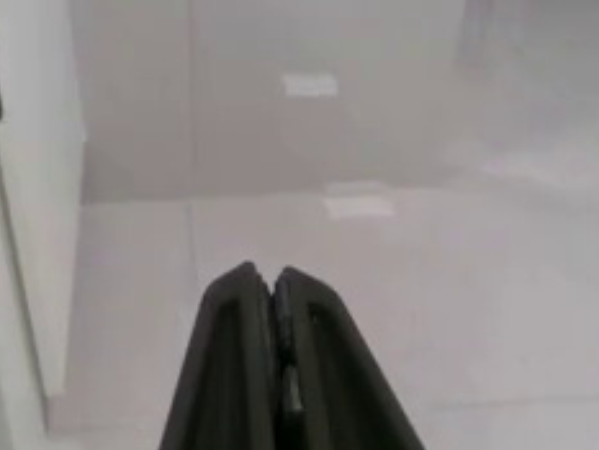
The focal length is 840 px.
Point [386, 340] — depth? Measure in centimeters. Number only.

108.6

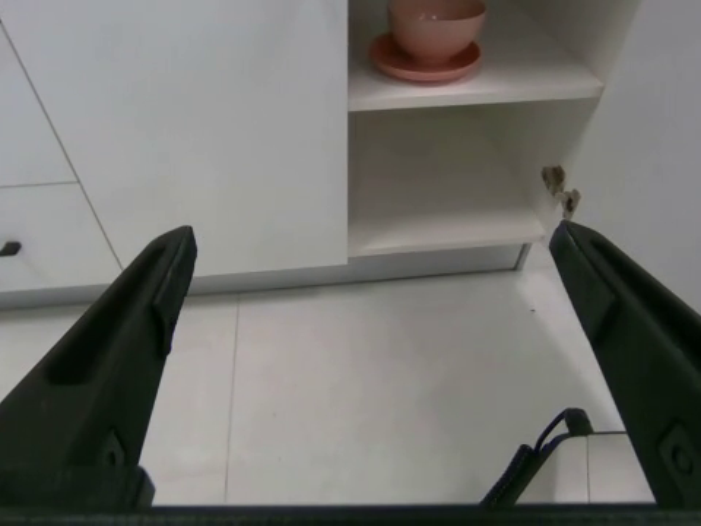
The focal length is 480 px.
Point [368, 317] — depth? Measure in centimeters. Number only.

88.5

